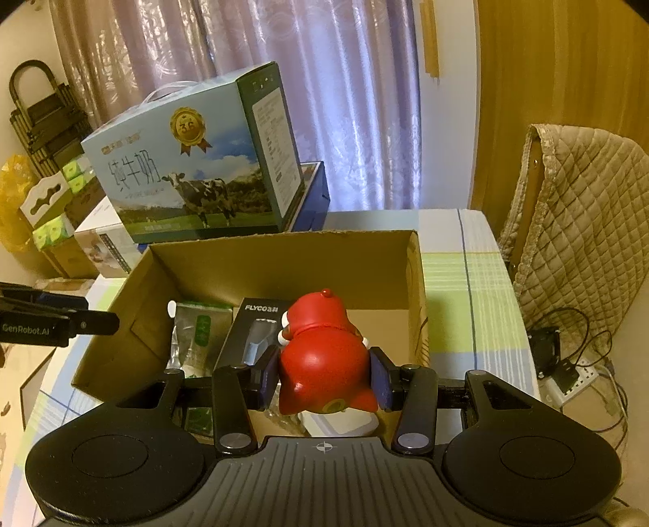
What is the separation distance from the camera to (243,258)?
13.61 inches

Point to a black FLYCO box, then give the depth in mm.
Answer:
(252,332), 338 mm

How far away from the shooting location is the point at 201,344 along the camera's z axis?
34.2cm

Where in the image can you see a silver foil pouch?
(198, 336)

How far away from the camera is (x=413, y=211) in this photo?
1.701 ft

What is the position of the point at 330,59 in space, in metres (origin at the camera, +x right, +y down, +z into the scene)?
(0.021, -0.883, 0.979)

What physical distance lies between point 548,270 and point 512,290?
169 mm

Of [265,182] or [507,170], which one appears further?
[507,170]

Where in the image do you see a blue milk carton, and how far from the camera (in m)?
(195,170), 0.314 m

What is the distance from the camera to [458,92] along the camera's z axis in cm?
46.3

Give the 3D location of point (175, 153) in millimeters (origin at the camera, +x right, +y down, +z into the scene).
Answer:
(-174, -147, 299)

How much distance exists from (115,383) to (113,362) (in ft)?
0.09

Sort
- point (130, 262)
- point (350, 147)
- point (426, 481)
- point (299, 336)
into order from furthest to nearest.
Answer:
point (350, 147) > point (130, 262) > point (299, 336) > point (426, 481)

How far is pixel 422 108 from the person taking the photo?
968 millimetres

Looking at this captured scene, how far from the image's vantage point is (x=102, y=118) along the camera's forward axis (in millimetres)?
1230

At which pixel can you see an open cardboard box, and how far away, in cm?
[283, 260], 33.7 cm

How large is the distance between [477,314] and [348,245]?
0.643 feet

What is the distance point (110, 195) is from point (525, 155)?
2.147 feet

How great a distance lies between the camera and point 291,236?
31.1 centimetres

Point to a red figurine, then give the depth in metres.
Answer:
[324,356], 0.120 metres

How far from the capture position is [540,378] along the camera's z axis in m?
0.55

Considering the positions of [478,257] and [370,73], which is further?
[370,73]
